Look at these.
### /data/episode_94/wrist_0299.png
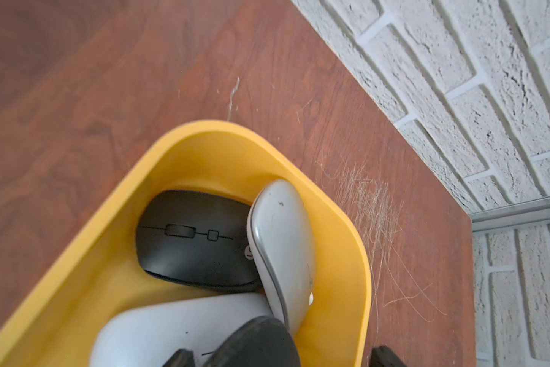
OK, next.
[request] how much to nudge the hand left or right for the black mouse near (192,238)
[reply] 5.7 cm left.
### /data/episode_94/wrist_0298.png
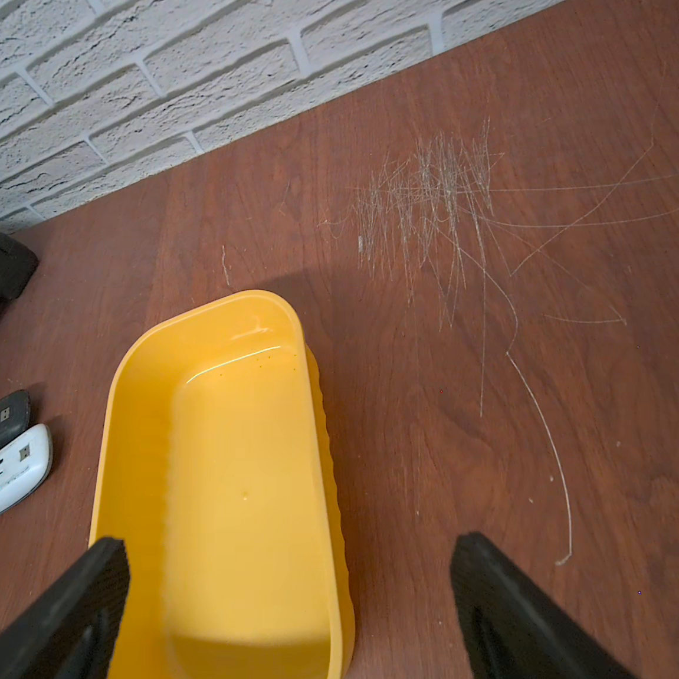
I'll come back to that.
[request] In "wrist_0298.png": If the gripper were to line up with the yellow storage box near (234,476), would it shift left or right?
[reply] Left.
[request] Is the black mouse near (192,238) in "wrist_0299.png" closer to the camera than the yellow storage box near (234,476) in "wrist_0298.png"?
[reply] Yes.
